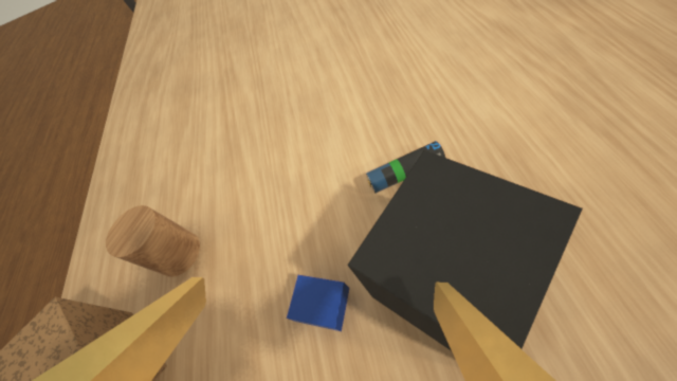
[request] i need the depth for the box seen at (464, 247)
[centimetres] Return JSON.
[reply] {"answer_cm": 16}
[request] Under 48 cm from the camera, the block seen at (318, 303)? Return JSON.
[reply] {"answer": true}
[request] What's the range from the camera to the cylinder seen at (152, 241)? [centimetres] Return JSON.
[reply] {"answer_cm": 26}
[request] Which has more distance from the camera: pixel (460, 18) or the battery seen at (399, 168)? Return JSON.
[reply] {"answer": "pixel (460, 18)"}
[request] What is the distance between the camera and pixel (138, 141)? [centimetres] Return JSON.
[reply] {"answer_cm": 42}
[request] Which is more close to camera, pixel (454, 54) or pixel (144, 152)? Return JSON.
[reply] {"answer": "pixel (454, 54)"}
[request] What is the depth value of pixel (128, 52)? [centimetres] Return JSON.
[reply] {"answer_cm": 57}
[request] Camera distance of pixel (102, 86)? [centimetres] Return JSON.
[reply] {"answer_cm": 225}
